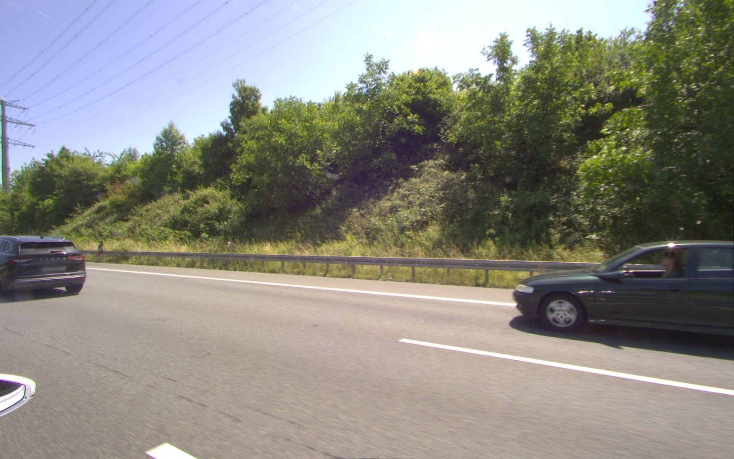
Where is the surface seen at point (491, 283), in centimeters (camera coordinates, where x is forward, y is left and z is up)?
(1207, -400, -144)

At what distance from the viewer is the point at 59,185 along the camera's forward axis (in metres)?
47.9

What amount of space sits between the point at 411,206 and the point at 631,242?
962 centimetres

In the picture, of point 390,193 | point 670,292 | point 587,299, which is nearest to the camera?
point 670,292

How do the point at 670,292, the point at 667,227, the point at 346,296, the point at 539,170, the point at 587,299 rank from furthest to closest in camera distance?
the point at 539,170 > the point at 667,227 > the point at 346,296 > the point at 587,299 > the point at 670,292

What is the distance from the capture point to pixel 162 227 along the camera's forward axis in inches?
1077

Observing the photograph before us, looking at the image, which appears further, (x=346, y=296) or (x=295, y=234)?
(x=295, y=234)

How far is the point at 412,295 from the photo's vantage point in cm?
984

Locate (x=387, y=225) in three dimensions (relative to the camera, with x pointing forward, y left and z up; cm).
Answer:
(1898, -102, 53)

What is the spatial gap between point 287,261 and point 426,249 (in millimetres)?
6335

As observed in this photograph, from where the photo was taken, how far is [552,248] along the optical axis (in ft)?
47.3

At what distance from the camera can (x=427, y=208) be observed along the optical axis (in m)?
18.4

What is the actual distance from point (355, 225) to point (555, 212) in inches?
371

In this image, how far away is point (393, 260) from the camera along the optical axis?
1400 centimetres

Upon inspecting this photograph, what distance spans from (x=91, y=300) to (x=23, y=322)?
2.59m

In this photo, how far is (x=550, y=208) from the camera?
49.9ft

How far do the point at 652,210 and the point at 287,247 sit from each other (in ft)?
51.3

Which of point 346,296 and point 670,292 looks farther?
point 346,296

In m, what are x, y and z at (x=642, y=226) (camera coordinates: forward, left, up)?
(13.76, -10.07, 0.35)

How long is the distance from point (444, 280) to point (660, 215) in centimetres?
920

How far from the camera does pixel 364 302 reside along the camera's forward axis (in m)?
8.90

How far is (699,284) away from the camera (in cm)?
503

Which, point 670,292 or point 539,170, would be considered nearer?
point 670,292
